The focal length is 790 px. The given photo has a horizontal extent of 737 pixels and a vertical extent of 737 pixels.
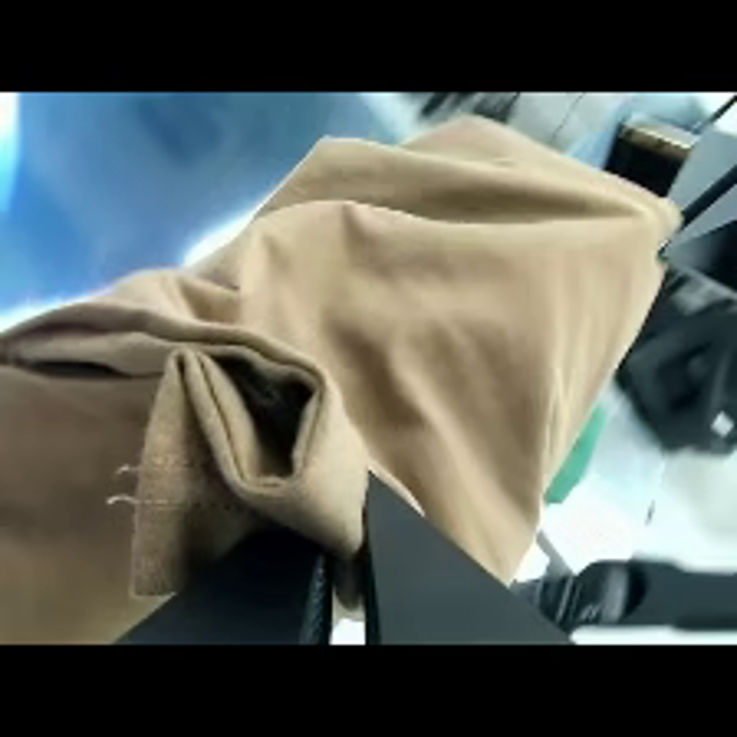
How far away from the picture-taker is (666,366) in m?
1.847

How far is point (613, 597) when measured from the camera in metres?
0.727

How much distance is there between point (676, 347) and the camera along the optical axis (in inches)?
71.94

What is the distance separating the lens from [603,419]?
99.2cm

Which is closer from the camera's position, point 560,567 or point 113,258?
point 113,258

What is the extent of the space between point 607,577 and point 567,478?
0.207m

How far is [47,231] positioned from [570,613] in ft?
1.821

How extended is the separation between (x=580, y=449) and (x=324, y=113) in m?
0.509

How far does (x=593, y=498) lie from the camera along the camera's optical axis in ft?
3.327

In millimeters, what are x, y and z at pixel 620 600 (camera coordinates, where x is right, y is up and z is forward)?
(255, -202, 728)

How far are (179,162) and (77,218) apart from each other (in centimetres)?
14.4

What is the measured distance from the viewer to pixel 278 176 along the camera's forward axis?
853mm

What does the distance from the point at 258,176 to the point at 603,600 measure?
1.774 ft

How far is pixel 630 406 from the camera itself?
1885 millimetres

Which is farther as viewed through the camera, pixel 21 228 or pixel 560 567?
pixel 560 567

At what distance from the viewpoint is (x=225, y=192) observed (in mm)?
789

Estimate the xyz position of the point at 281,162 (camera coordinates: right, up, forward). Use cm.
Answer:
(-6.8, 23.9, 86.4)

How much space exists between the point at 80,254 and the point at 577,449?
60.9cm

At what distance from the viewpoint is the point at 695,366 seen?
5.977 ft

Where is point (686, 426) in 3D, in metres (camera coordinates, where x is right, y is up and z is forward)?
(0.802, -0.105, 1.849)
